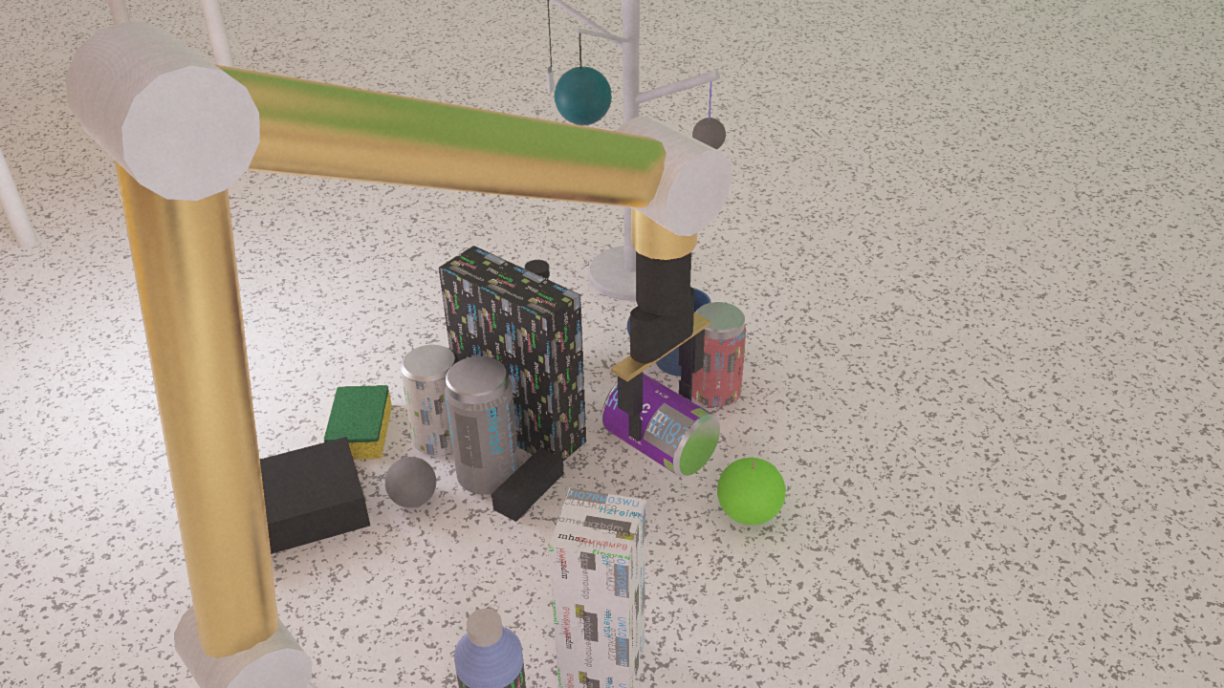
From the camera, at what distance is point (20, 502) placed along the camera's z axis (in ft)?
4.07

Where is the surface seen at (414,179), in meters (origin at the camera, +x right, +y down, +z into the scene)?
(-0.139, -0.116, 0.769)

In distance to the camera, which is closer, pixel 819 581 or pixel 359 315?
pixel 819 581

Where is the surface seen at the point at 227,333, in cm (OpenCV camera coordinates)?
(-25.3, -0.7, 71.9)

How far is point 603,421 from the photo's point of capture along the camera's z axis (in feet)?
3.86

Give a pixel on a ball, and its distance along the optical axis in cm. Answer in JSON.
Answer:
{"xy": [582, 96], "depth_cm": 123.0}

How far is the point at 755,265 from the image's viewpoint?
62.92 inches

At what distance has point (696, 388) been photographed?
4.406 feet

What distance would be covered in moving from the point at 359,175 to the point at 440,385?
1.679 ft

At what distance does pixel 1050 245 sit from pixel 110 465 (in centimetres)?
132.2

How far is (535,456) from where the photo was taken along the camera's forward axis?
1.25 m

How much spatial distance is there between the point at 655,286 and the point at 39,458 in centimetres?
79.2

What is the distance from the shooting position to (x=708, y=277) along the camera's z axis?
1575 millimetres

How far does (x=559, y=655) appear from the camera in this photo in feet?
3.29

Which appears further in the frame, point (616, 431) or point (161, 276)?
point (616, 431)

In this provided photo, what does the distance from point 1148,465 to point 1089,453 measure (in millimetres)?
65

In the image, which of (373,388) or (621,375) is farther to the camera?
(373,388)

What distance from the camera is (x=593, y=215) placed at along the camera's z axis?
1713 mm
